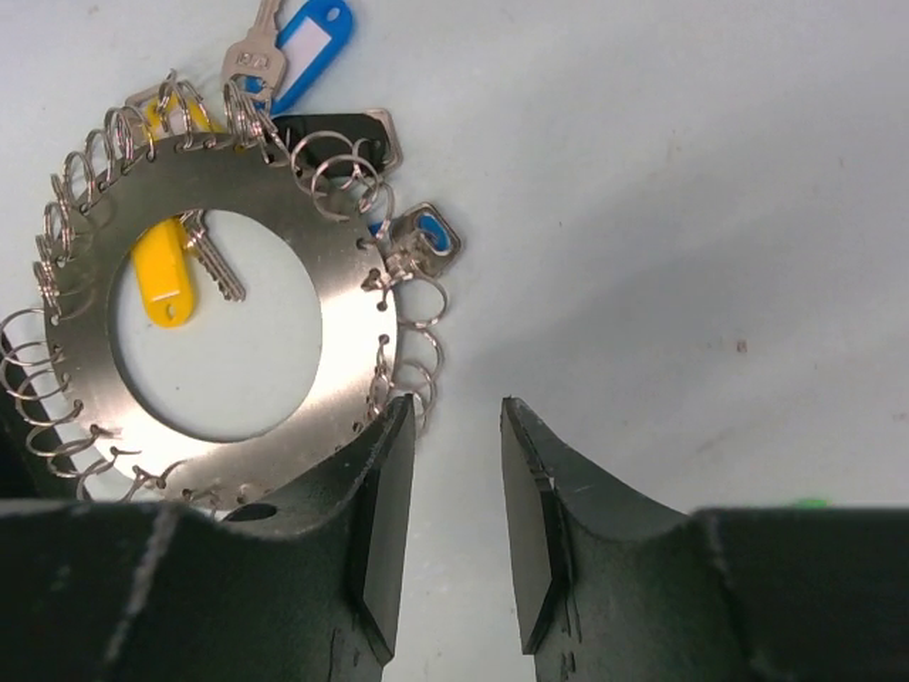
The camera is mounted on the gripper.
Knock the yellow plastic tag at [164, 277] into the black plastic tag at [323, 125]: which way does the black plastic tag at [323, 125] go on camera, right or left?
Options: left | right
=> right
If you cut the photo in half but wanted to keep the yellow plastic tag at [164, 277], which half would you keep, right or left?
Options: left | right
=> left
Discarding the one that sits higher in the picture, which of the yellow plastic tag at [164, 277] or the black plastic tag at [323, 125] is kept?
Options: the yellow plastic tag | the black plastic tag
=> the yellow plastic tag
